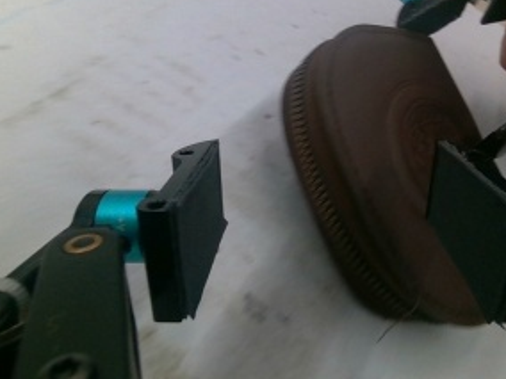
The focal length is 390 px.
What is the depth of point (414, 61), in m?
0.159
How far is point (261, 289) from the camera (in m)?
0.123
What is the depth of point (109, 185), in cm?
12.4
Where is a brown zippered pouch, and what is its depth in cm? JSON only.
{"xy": [375, 105], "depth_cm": 12.4}
